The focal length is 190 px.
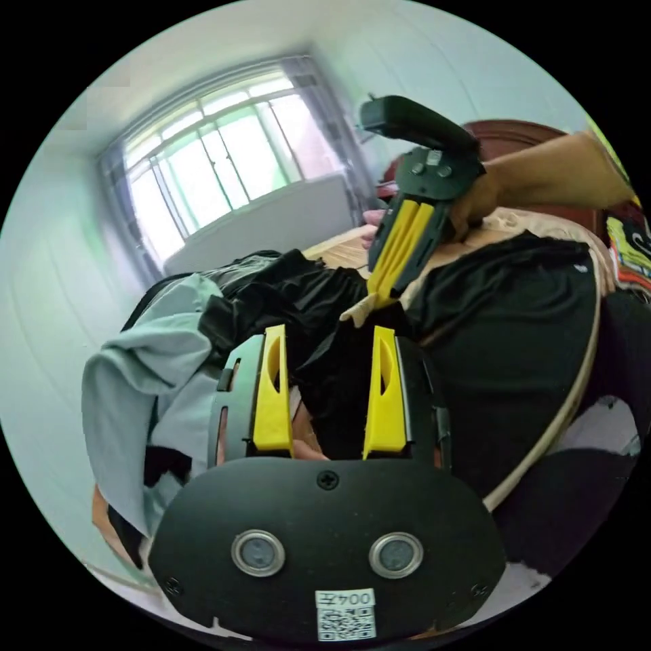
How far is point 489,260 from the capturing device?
459mm

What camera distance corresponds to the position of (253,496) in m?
0.041

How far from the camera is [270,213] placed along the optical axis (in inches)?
77.45

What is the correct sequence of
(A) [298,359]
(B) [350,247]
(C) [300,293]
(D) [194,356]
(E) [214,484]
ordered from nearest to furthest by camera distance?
1. (E) [214,484]
2. (D) [194,356]
3. (A) [298,359]
4. (C) [300,293]
5. (B) [350,247]

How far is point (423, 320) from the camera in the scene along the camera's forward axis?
397 millimetres

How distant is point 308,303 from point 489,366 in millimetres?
436

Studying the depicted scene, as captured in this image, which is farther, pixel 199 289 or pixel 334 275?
pixel 334 275

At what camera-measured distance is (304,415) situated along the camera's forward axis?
0.338 metres

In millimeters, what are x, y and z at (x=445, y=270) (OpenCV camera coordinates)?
(338, -175, 477)

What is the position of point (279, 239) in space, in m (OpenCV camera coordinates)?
(-0.581, -1.118, 2.125)

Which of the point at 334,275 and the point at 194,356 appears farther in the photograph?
the point at 334,275

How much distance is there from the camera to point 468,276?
451 millimetres

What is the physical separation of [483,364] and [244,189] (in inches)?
106.42

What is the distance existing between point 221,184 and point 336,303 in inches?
97.44

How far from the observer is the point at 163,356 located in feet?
0.806

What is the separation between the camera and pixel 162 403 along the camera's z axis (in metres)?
0.222

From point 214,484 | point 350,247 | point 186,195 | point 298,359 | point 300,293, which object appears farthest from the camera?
point 186,195

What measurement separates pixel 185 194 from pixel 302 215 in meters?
1.576

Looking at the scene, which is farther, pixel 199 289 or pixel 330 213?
pixel 330 213

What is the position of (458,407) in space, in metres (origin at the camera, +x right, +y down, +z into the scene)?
(0.191, 0.110, 0.229)

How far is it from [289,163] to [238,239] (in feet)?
3.905

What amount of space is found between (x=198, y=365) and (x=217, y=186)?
261.6 cm

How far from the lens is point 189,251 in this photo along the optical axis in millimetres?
1823
